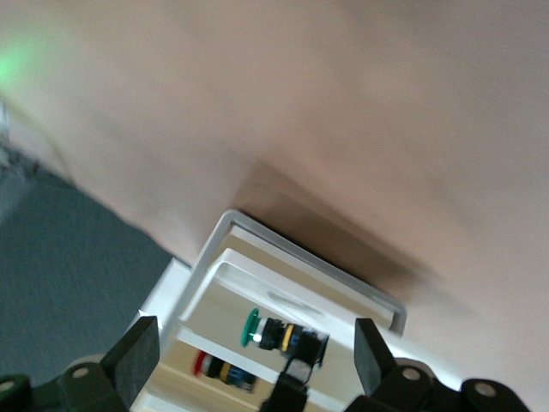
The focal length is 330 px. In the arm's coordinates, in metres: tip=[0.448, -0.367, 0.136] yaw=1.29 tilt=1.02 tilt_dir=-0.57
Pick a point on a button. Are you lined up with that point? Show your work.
Button: pixel (283, 333)
Where the gripper would land if lowered straight down: (349, 132)
Gap right in the image ~ 0.003 m
Gap up in the image ~ -0.127 m
Image right, in the arm's axes = (cos(yaw), sin(yaw)) = (cos(1.29), sin(1.29)) = (0.277, 0.961)
Image up, in the arm's axes = (-sin(yaw), cos(yaw)) = (-0.961, 0.277)
Move = gap right * image right + gap up * image up = 0.003 * (0.277, 0.961) + (-0.127) * (-0.961, 0.277) = (0.123, -0.032) m
Goal = tip + move = (0.448, -0.367) + (0.123, -0.032) = (0.571, -0.399) m
Length of the move = sqrt(0.123**2 + (-0.032)**2) = 0.127 m
Lined up (within 0.02 m)? 0.127 >= 0.02, so no
